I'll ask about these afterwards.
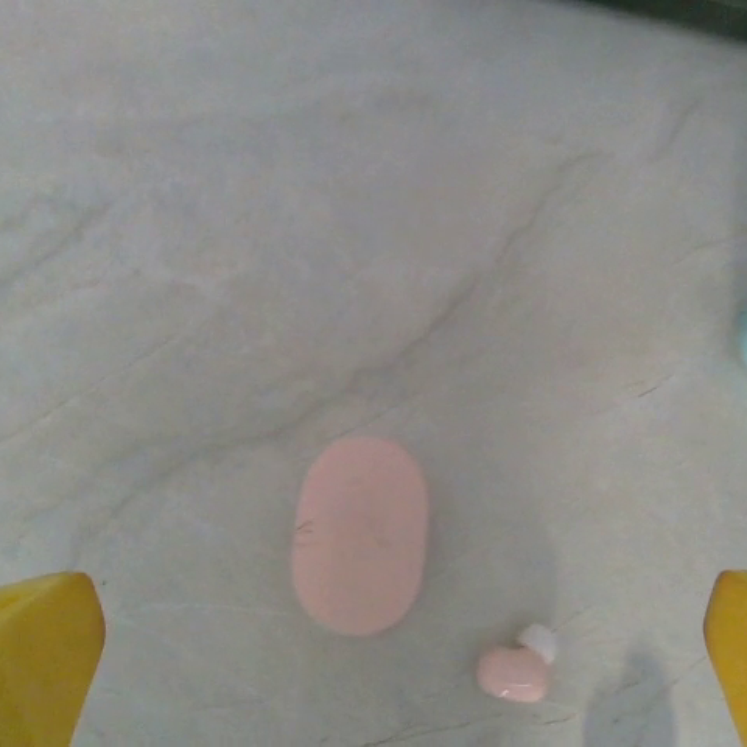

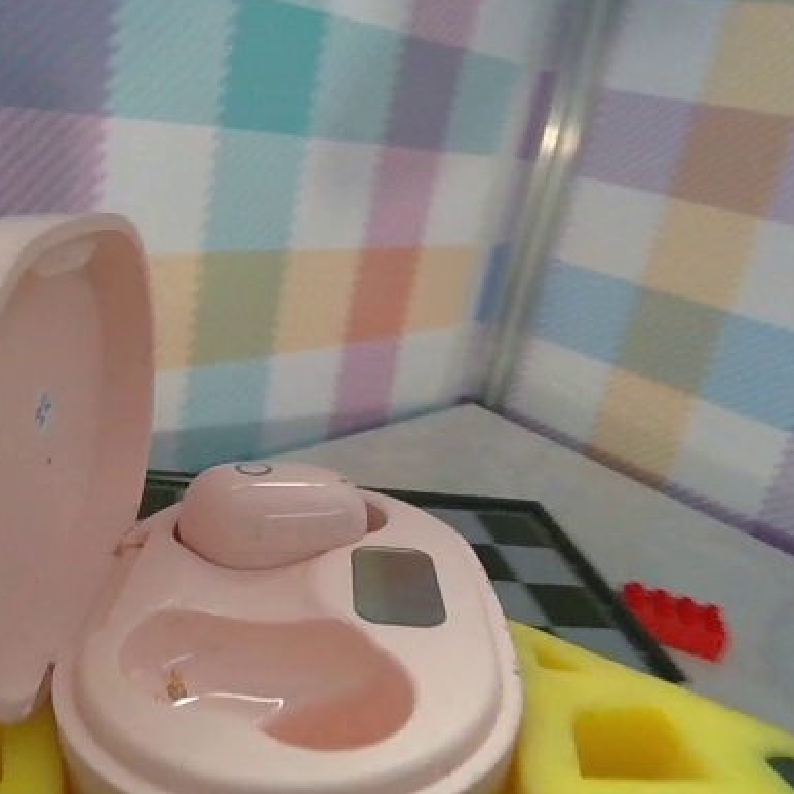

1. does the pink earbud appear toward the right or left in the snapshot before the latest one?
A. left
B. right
B
